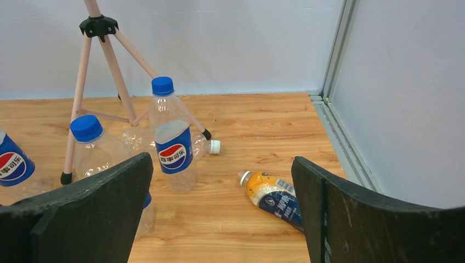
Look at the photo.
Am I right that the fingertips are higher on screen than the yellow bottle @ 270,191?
Yes
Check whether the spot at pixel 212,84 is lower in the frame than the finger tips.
No
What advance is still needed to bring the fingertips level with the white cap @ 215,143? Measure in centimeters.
Roughly 22.9 cm
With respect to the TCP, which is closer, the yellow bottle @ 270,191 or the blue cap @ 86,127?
The blue cap
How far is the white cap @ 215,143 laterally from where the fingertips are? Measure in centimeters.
Left: 2.7 cm
